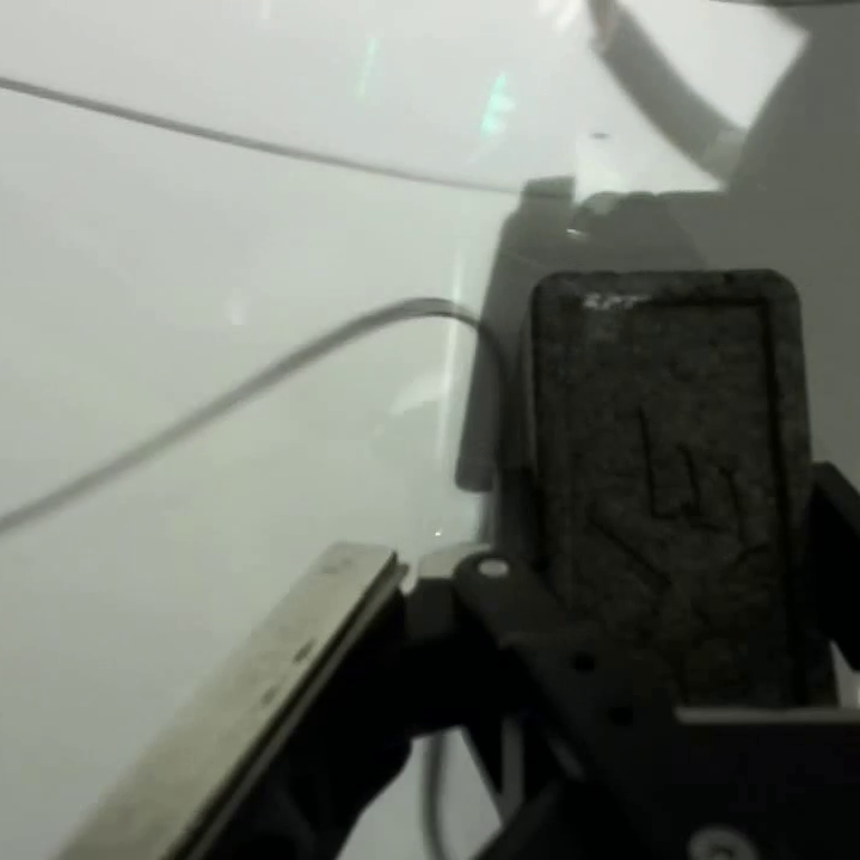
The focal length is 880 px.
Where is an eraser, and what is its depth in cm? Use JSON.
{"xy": [669, 419], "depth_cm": 15.5}
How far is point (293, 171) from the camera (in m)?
0.186
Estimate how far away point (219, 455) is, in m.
0.188
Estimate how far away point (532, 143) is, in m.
0.191
